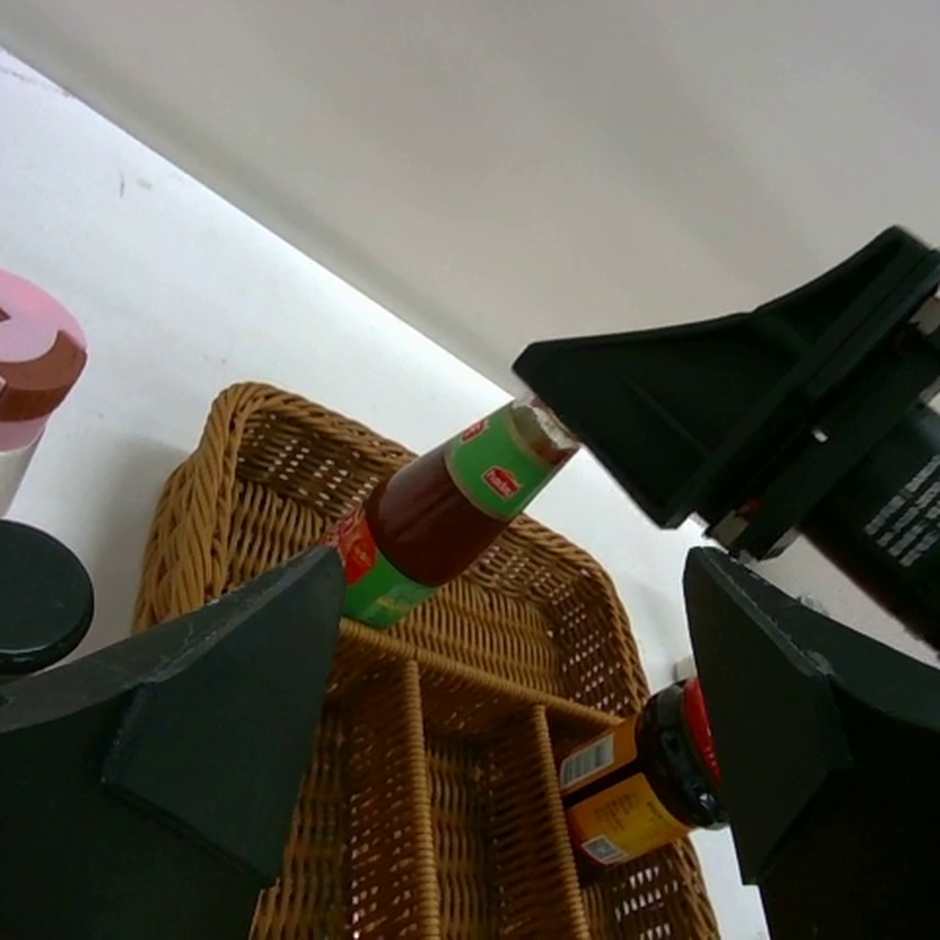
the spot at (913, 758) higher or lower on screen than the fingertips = Lower.
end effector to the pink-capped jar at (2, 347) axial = 83 mm.
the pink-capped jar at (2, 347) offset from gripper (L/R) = Left: 145 mm.
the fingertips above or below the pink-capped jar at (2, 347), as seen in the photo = Below.
